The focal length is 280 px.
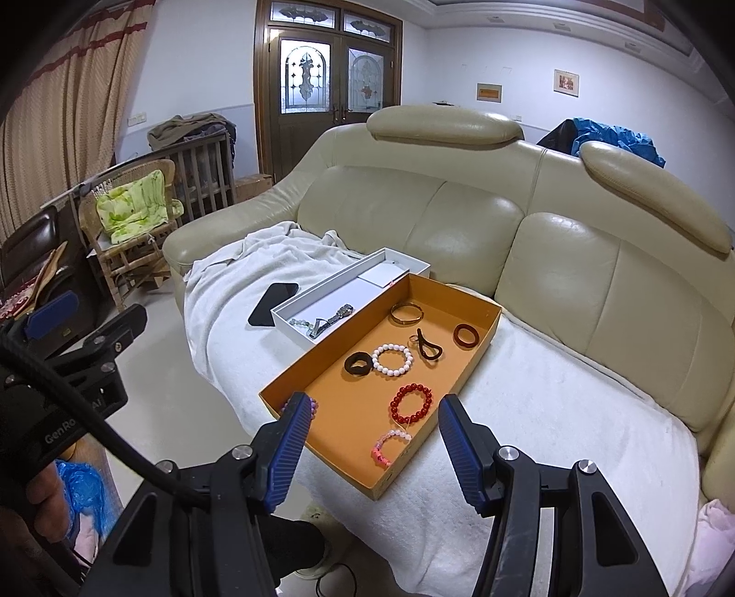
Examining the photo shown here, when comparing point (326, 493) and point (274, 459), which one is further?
point (326, 493)

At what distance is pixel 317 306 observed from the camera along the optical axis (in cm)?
56.9

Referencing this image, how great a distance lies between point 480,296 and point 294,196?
774 millimetres

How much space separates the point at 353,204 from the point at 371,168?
0.175m

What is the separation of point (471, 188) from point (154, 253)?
1.490 metres

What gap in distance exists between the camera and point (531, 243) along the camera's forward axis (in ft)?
1.794

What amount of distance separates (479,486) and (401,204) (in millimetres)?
746

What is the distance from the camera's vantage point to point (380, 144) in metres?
0.848

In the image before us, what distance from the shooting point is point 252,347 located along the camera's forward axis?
0.501m

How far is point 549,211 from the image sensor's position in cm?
57.2

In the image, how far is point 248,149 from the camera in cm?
222.5

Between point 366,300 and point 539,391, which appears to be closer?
point 539,391

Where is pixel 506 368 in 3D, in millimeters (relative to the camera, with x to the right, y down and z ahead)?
(228, 78, 437)

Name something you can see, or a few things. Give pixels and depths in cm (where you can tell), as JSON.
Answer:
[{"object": "black phone", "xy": [274, 303]}, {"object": "white bead bracelet", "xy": [392, 361]}, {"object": "red bead bracelet", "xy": [411, 403]}, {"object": "brown ring", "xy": [466, 335]}, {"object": "pink bracelet", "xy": [387, 446]}, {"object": "orange tray", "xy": [486, 317], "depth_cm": 48.2}]

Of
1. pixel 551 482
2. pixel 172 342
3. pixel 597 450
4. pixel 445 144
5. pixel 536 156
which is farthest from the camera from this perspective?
pixel 172 342

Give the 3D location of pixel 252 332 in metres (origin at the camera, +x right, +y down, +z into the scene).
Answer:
(-0.235, 0.018, 0.526)

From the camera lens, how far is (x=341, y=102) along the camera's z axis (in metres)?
2.677

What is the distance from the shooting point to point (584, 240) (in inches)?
18.31
